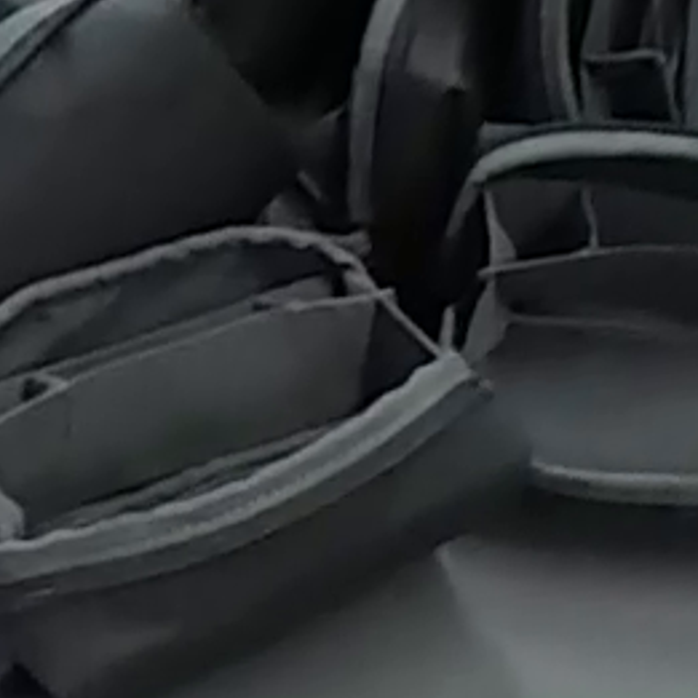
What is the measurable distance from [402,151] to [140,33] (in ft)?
0.39

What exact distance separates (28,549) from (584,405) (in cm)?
25.9

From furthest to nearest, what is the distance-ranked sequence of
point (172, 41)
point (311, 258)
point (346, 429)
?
point (311, 258), point (172, 41), point (346, 429)

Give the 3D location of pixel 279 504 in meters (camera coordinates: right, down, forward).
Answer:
(-0.018, 0.042, 0.400)

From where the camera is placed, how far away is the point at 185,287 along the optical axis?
51.5 centimetres

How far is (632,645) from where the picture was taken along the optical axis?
20.13 inches

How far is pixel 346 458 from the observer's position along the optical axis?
41.0 cm

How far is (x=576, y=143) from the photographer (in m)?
0.53

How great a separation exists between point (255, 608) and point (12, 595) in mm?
72

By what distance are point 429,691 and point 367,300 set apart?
137 millimetres

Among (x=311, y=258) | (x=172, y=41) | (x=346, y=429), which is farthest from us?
(x=311, y=258)

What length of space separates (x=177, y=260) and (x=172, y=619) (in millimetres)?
146

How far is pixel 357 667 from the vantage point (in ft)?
1.65

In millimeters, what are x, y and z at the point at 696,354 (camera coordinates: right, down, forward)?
(133, 2, 564)

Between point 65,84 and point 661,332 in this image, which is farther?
point 661,332

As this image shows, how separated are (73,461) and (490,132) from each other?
0.19 metres

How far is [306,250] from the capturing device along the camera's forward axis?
0.53 meters

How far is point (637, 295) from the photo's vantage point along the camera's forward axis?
21.48 inches

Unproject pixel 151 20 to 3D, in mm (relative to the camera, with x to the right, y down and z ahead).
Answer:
(-61, -103, 482)

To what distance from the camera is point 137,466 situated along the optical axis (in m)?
0.47

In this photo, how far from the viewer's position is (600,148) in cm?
52.7

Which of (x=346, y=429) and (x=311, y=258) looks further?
(x=311, y=258)

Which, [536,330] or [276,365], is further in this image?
[536,330]
